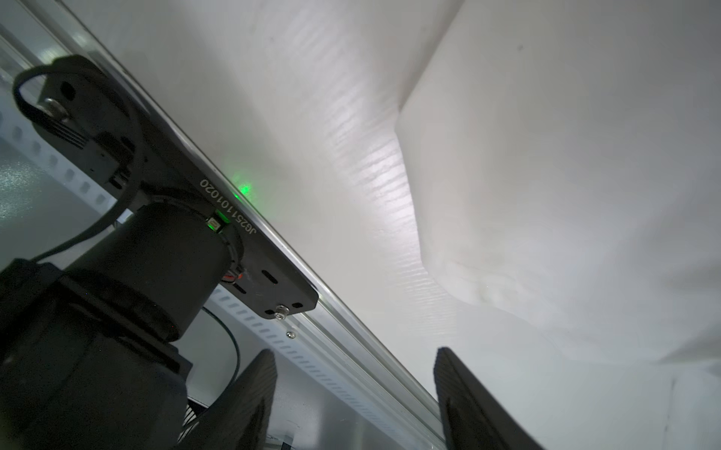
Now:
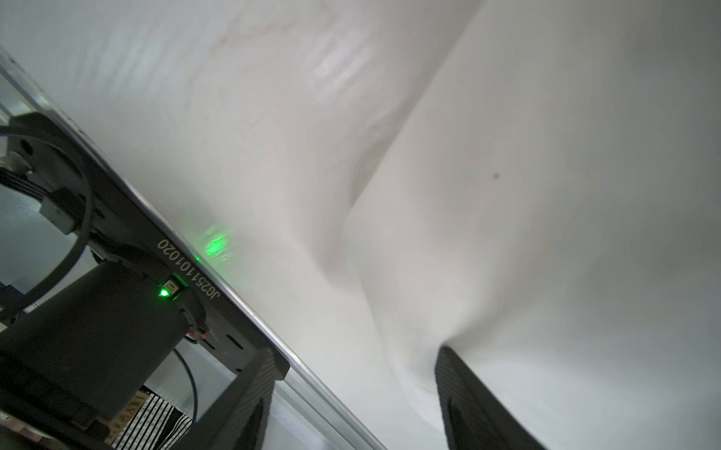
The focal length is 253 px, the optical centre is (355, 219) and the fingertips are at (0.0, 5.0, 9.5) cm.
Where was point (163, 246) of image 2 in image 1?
[204, 185]
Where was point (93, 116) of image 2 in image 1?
[146, 53]
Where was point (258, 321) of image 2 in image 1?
[290, 254]
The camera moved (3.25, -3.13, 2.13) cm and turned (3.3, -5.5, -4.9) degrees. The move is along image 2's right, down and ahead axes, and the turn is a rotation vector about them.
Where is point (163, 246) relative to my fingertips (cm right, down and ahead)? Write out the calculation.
Same point in image 1: (204, 185)
Lens distortion: small
Without the rotation = (204, 185) rotated by (-3.3, 5.5, 4.9) degrees = (239, 190)
Shift in x = 239 - 163 = 76 px
Pixels from centre = 239 - 355 = -116 px
Depth = (focal length * move right - pixels from centre * move ahead) / shift = (253 * 3.25 - (-116) * 2.13) / 76 = (822.25 - (-247.08)) / 76 = 1069.33 / 76 = 14.1 cm
Right of the camera = (x - centre x) * depth / focal length = (163 - 355) * 14.1 / 253 = -10.7 cm
Down from the camera = (y - centre y) * depth / focal length = (246 - 219) * 14.1 / 253 = 1.5 cm
From the fingertips = (right, down, depth) - fingertips = (-10.7, 1.5, 14.1) - (0.0, 5.0, 9.5) = (-10.7, -3.5, 4.6) cm
Between the fingers? no
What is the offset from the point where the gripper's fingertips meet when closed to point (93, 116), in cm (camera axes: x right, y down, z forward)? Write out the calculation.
Same point in image 1: (146, 53)
Lens distortion: small
Without the rotation = (146, 53) rotated by (-3.3, 5.5, 4.9) degrees = (203, 69)
Shift in x = 203 - 93 = 110 px
Pixels from centre = 203 - 355 = -152 px
Depth = (focal length * move right - pixels from centre * move ahead) / shift = (253 * 3.25 - (-152) * 2.13) / 110 = (822.25 - (-323.76)) / 110 = 1146.01 / 110 = 10.4 cm
Right of the camera: about -10.8 cm
Down from the camera: about -4.0 cm
From the fingertips = (right, down, depth) - fingertips = (-10.8, -4.0, 10.4) - (0.0, 5.0, 9.5) = (-10.8, -9.0, 0.9) cm
Between the fingers? no
